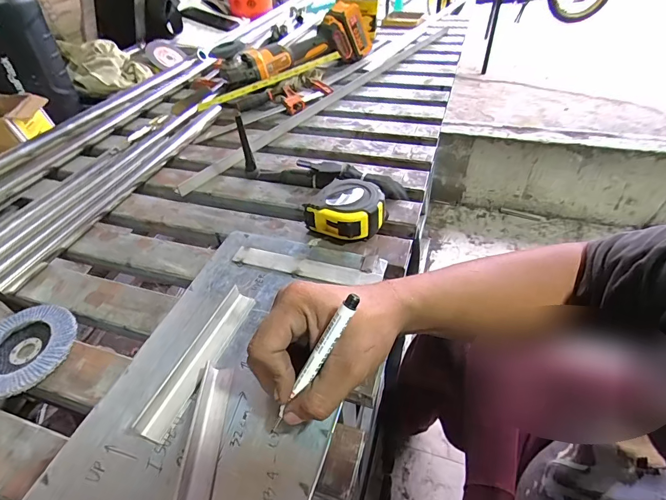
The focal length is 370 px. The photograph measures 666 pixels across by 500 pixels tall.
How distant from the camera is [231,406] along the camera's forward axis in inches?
12.17

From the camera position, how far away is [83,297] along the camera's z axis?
415mm

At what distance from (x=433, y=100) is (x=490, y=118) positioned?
45.96 inches

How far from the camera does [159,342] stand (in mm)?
362

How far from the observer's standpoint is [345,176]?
0.504 metres

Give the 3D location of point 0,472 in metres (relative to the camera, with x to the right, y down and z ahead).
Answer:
(-0.262, 0.175, 0.290)

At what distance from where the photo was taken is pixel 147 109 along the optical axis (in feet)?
2.571

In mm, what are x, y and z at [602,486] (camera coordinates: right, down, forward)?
(210, 185, 287)

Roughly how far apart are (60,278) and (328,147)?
421 mm

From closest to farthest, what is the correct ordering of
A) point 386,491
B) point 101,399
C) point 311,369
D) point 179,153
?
1. point 311,369
2. point 101,399
3. point 179,153
4. point 386,491

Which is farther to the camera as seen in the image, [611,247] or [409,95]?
[409,95]

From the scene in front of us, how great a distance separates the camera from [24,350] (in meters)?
0.362

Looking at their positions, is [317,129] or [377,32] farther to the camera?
[377,32]

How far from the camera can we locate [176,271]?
0.437 metres

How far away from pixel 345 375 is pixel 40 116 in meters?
0.724

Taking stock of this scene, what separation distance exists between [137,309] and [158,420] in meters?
0.138

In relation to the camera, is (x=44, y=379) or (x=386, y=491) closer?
(x=44, y=379)

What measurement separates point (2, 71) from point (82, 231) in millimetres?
395

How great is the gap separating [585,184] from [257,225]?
1462mm

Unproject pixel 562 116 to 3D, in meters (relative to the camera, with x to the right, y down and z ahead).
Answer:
(1.051, -0.613, 1.686)

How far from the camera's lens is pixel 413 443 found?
3.479 ft

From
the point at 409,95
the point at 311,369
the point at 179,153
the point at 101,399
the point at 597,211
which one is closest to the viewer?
the point at 311,369

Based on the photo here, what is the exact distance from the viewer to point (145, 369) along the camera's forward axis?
34.1 centimetres
